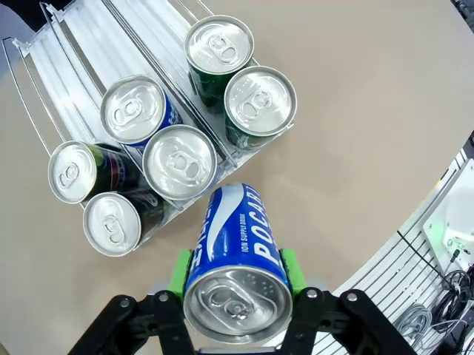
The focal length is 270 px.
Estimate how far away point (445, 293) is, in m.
0.494
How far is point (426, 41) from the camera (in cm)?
34.3
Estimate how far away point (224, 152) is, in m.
0.315
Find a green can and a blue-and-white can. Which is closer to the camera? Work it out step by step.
Green can: pixel (219, 40), depth ≈ 18.0 cm
Blue-and-white can: pixel (238, 296), depth ≈ 10.7 cm
Compare the depths: 10.7 < 18.0
Closer to the camera: blue-and-white can
